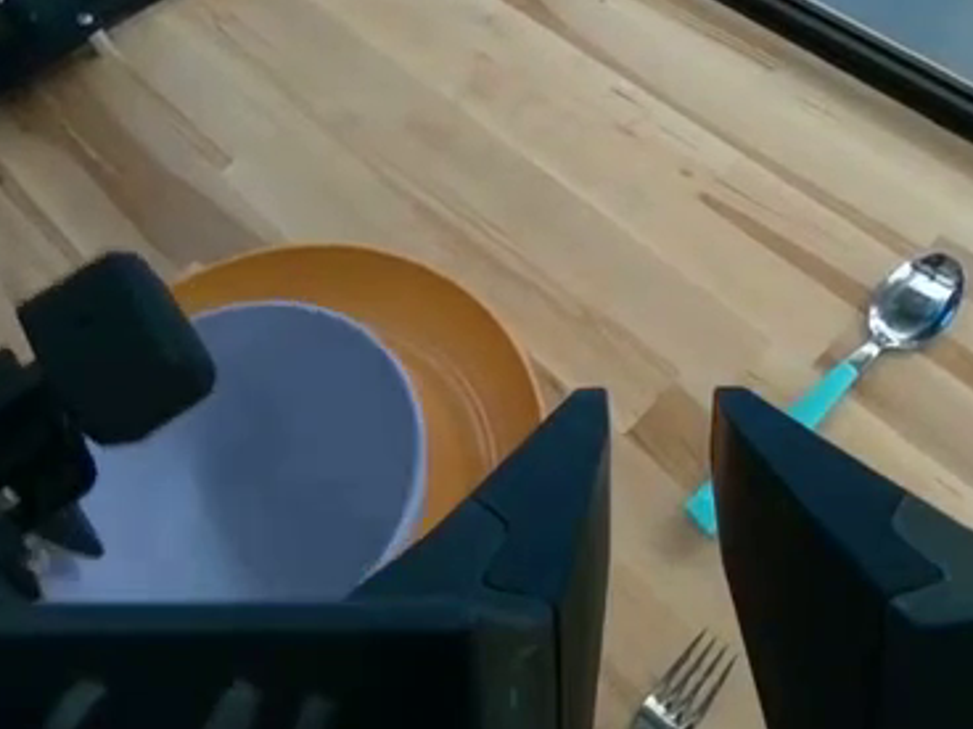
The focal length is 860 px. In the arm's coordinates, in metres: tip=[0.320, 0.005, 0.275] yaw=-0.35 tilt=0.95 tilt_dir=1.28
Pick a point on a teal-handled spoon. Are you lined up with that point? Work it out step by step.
Teal-handled spoon: at (873, 339)
Spot straight below the gripper: (673, 718)
Error right in the image ≈ 0.113 m
Error up in the image ≈ 0.177 m
Image right, in the arm's axes = (cos(yaw), sin(yaw)) = (cos(-0.35), sin(-0.35)) = (0.939, -0.343)
Image up, in the arm's axes = (-sin(yaw), cos(yaw)) = (0.343, 0.939)
Move = error right * image right + error up * image up = 0.113 * (0.939, -0.343) + 0.177 * (0.343, 0.939) = (0.167, 0.127) m
Target = tip + move = (0.320, 0.005) + (0.167, 0.127) = (0.487, 0.132) m
Distance to move = sqrt(0.167^2 + 0.127^2) = 0.210 m
Lined up (within 0.02 m)? 0.210 >= 0.02, so no
